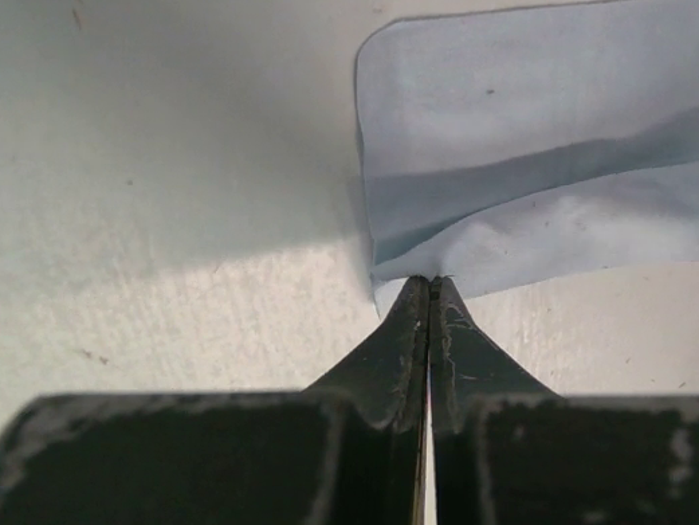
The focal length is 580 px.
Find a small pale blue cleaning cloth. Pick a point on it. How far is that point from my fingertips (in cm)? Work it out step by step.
Where the fingertips would meet: pixel (430, 288), depth ≈ 14.9 cm
Small pale blue cleaning cloth: pixel (541, 113), depth ≈ 16.8 cm
Forward = object depth - fingertip depth = 16.8 - 14.9 = 1.9 cm
Right of the fingertips ≈ 3.2 cm
Down from the fingertips ≈ -4.9 cm
Straight-line distance = sqrt(forward^2 + right^2 + down^2) = sqrt(1.9^2 + 3.2^2 + (-4.9)^2) = 6.2 cm
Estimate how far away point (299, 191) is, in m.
0.15
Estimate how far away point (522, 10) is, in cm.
15.0
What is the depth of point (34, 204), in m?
0.12
